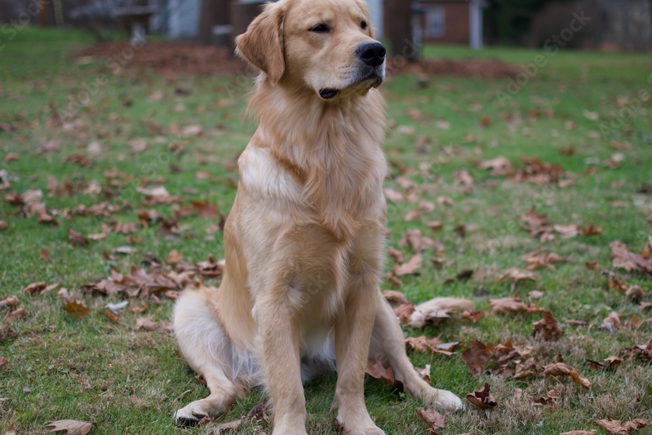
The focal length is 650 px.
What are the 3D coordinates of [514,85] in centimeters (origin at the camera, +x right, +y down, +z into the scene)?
(405, -284, 1398)

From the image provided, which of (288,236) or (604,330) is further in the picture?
(604,330)

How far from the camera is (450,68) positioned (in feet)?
51.0

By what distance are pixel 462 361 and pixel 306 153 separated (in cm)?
140

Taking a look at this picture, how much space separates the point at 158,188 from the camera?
620cm

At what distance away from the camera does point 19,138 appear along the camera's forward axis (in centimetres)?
794

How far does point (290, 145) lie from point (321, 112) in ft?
0.71

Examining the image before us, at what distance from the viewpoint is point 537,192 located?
21.2 ft

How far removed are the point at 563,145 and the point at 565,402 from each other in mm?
6219

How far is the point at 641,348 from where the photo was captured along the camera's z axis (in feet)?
11.1

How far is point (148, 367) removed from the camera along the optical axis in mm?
3241

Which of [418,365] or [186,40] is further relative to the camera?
[186,40]

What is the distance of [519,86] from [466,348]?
11.4 meters

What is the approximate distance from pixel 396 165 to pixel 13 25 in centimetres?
2050

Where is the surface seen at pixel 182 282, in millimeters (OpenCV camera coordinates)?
(-958, 435, 4324)

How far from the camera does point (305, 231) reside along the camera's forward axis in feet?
8.89

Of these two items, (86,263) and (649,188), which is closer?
(86,263)

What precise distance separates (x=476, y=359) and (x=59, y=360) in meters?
2.09

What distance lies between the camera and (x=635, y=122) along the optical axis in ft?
33.5

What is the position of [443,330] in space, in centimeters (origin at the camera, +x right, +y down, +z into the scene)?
(67, 65, 375)

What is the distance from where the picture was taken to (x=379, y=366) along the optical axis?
3.20 metres

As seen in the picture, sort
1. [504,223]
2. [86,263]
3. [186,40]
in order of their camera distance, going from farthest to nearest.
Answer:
1. [186,40]
2. [504,223]
3. [86,263]

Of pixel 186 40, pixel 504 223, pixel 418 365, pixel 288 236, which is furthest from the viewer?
pixel 186 40
